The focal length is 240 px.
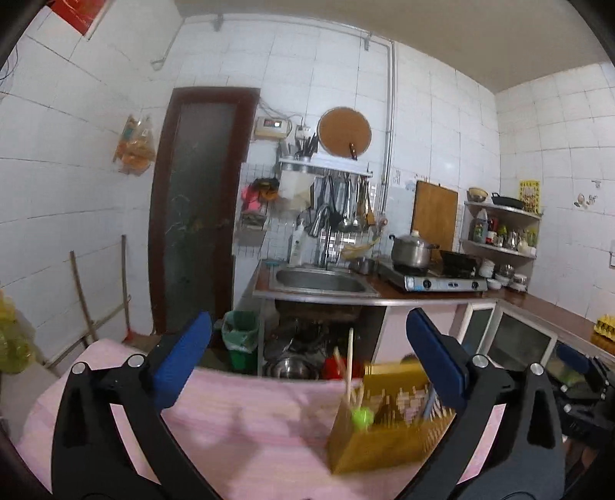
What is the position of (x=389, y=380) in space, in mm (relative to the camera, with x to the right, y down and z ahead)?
(111, 185, 272)

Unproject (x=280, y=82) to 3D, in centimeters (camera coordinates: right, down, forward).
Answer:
(-18.4, -111.6, 135.0)

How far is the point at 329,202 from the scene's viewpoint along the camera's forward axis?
144.3 cm

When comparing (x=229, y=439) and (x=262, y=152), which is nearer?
(x=229, y=439)

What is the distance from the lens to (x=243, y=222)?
4.453ft

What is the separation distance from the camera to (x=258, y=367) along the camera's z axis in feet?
3.624

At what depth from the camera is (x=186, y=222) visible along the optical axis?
4.722 feet

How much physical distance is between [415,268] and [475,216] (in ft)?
3.147

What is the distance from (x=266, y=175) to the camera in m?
1.439

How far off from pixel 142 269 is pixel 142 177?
0.668m

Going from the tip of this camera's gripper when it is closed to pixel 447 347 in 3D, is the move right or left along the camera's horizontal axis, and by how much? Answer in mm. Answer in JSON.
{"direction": "right", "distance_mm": 57}

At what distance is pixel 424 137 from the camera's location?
1543 millimetres

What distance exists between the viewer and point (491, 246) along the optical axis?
4.754 ft

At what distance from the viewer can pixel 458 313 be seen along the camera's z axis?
1.189 meters

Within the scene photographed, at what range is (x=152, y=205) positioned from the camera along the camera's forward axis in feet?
4.518

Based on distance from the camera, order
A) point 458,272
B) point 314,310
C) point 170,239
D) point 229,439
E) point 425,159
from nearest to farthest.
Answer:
point 229,439 → point 314,310 → point 458,272 → point 170,239 → point 425,159

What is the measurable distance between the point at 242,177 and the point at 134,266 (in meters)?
1.049

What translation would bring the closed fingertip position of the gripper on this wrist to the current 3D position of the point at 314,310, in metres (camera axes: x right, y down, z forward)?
(0.031, 0.272, 0.952)

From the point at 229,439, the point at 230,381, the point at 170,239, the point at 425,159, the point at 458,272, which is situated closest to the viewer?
the point at 229,439

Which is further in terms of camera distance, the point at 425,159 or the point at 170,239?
the point at 425,159

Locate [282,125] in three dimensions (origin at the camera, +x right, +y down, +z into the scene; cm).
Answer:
(-15.8, -75.9, 137.3)

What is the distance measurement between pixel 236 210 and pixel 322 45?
1.412m

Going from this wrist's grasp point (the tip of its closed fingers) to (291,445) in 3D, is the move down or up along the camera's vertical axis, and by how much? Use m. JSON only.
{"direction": "down", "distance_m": 0.275}

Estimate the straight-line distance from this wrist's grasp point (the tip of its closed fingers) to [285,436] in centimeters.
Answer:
31.4

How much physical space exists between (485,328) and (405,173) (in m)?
1.253

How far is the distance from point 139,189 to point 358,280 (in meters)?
1.587

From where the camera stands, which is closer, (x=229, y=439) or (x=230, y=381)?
(x=229, y=439)
